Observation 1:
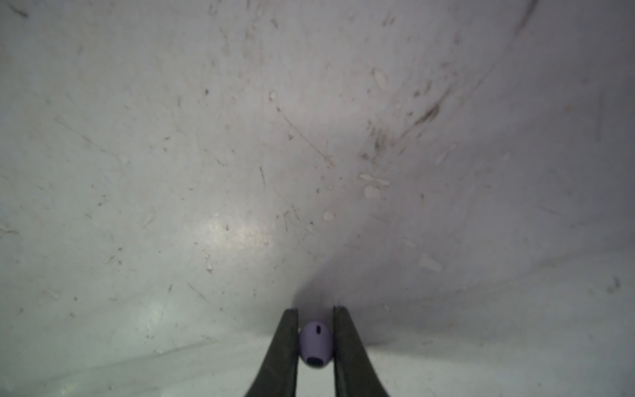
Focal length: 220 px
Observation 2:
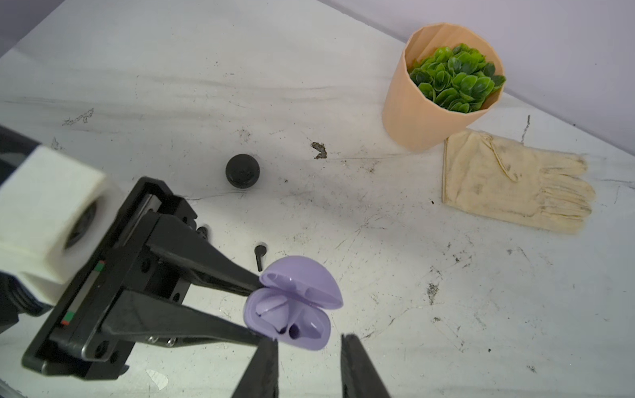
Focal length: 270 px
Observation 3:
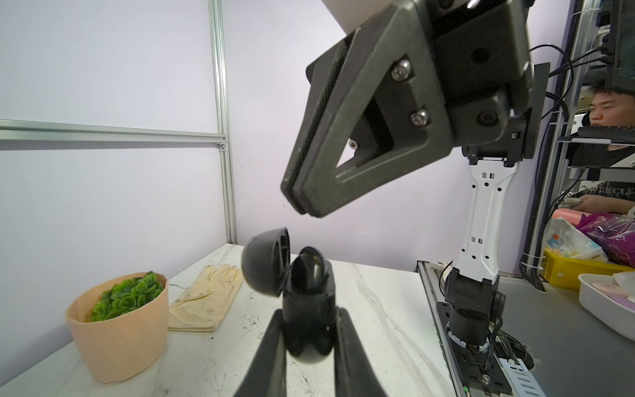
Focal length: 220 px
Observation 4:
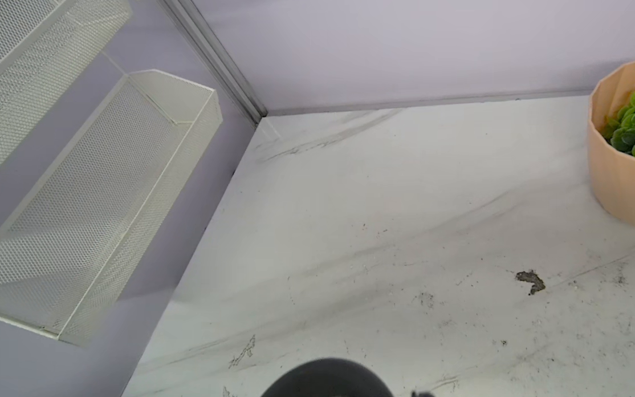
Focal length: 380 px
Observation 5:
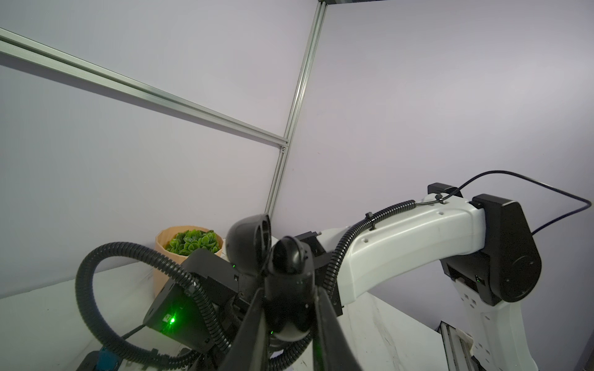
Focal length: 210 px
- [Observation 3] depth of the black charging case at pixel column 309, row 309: 77 millimetres.
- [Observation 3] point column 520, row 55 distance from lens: 86 millimetres.
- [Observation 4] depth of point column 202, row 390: 532 millimetres.
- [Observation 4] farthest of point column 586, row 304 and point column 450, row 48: Point column 450, row 48.
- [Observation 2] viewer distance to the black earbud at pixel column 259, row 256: 363 millimetres.
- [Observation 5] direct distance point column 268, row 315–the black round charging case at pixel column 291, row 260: 21 millimetres.
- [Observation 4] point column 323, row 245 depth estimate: 567 millimetres.
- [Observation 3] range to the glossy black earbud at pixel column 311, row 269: 84 millimetres.
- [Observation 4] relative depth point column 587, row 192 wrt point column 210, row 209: -332 millimetres.
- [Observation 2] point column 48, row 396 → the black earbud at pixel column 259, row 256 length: 276 millimetres.
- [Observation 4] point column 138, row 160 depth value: 615 millimetres.
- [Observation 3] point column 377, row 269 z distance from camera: 712 millimetres.
